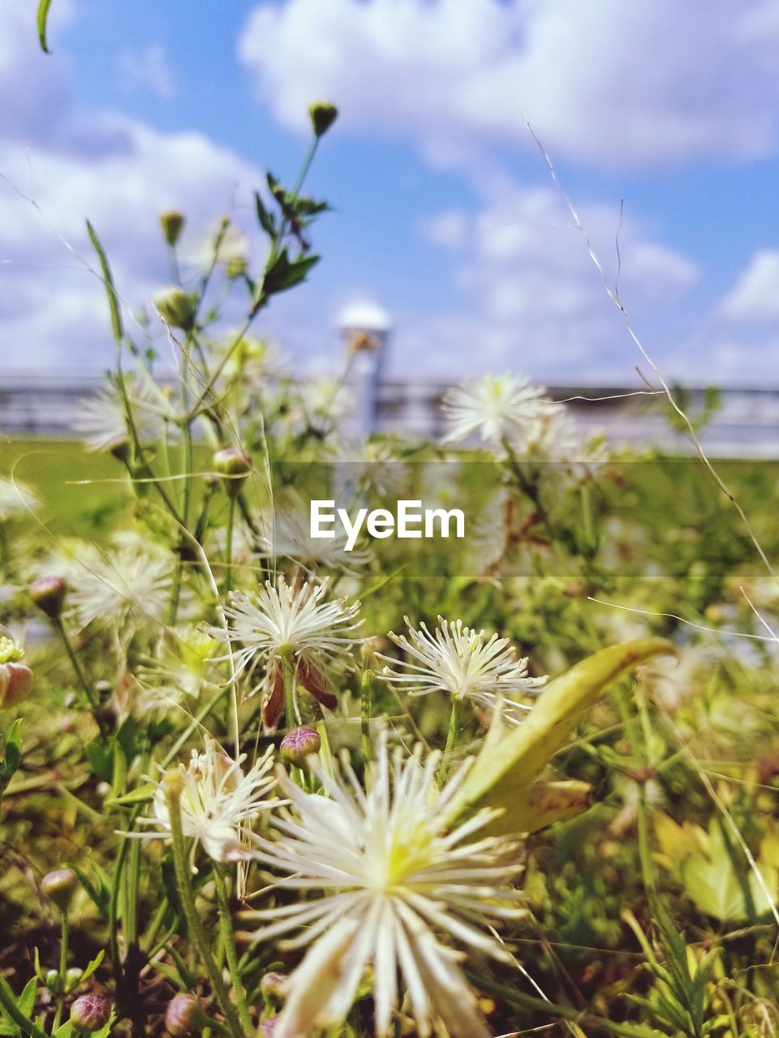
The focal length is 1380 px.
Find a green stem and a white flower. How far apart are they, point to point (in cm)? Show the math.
Green stem: pixel (81, 677), depth ≈ 26.7 cm
White flower: pixel (462, 666), depth ≈ 21.8 cm
Gap across the image ≈ 7.1 cm
Depth gap = 26.7 - 21.8 = 4.9 cm
Total distance = √(gap across the image² + depth gap²) = √(7.1² + 4.9²) = 8.6 cm
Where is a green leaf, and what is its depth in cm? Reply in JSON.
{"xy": [544, 734], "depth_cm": 18.2}
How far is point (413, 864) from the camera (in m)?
0.17
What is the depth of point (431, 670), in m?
0.22
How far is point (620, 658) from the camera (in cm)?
18.3
